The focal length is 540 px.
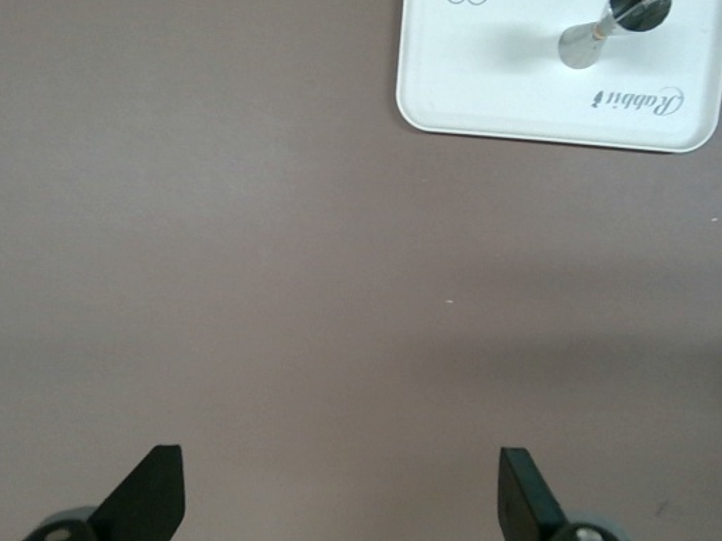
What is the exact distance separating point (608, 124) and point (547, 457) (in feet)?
1.12

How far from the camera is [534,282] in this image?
1.742 feet

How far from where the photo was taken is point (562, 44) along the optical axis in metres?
0.50

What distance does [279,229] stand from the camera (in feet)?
1.74

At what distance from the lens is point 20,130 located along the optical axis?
527 mm

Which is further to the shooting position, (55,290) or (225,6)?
(55,290)

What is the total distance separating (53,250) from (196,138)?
0.18 m

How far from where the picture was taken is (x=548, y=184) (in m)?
0.52

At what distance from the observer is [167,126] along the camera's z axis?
52.3 cm

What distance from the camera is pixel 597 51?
0.49 metres

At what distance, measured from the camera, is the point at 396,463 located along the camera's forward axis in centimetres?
55.4

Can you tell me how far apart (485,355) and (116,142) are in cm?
42.1

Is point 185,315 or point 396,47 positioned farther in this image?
point 185,315

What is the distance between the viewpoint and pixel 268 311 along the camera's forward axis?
540mm

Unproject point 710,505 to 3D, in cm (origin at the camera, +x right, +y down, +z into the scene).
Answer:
(37.2, 25.1, 55.2)

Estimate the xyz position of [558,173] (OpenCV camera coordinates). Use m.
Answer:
(0.193, -0.095, 0.519)

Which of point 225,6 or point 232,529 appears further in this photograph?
point 232,529

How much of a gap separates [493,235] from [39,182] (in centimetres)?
45.0

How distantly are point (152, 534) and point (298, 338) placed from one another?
41.0cm

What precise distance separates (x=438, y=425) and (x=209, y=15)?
0.46 meters

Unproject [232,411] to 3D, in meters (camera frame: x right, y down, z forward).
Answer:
(-0.132, 0.146, 0.552)
